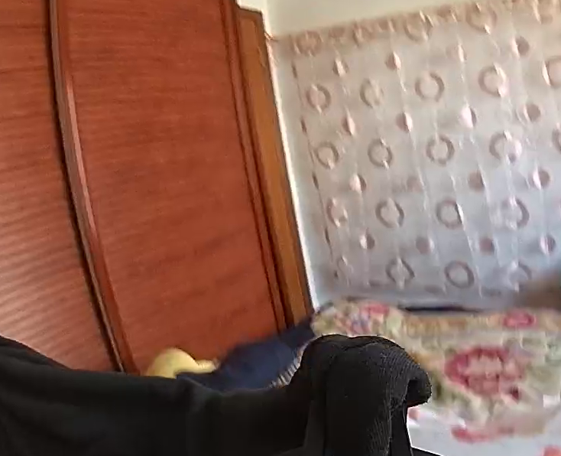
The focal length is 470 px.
From the look of it, the spot at pixel 264,327 is 1.67 metres from the camera.
Comparing the spot at pixel 317,283 and the spot at pixel 69,25, the smaller distance from the camera belongs to the spot at pixel 69,25.
The spot at pixel 37,108 lies at roughly 1.09 metres from the camera.
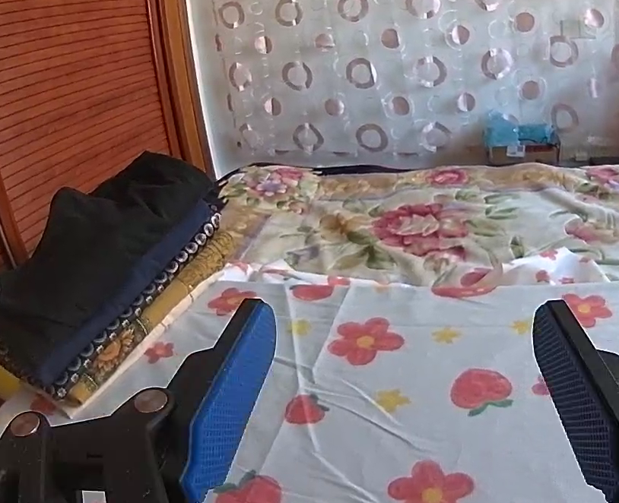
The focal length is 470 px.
From the look of it, the spot at pixel 65,16 is 0.96 metres from the camera.
Comparing the spot at pixel 121,119 and the spot at pixel 515,350, the smaller distance from the camera belongs to the spot at pixel 515,350.
The spot at pixel 186,268 lies at roughly 0.52 metres from the camera.
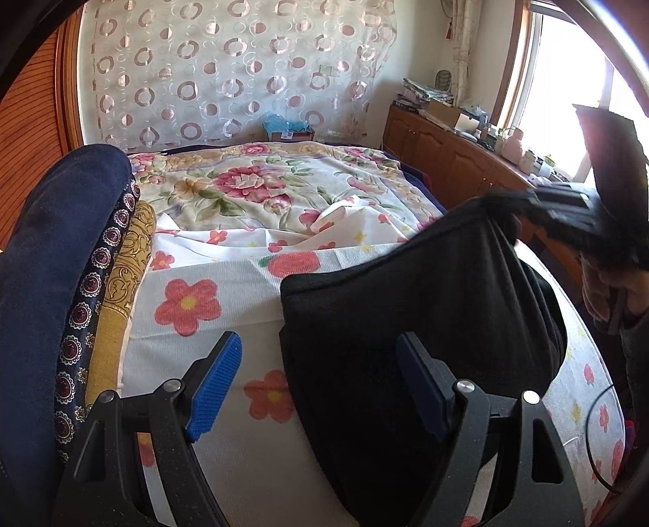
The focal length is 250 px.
From the look of it, the spot at pixel 125,413 is 0.06 metres from the camera.
Comparing the spot at pixel 366,360 and the spot at pixel 401,67, the smaller distance from the camera belongs to the spot at pixel 366,360.
The spot at pixel 170,157 lies at roughly 0.88 metres from the camera.
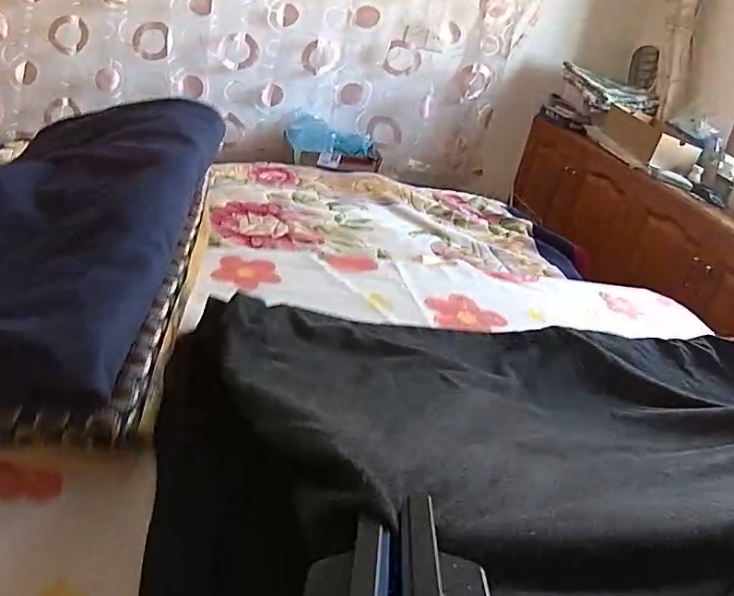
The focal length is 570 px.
From the look of it, the spot at pixel 309,215 is 1.27 metres from the camera.
Comparing the spot at pixel 665,552 and the spot at pixel 94,72, the smaller distance from the camera belongs to the spot at pixel 665,552.
The spot at pixel 159,41 lies at roughly 1.80 metres from the camera.
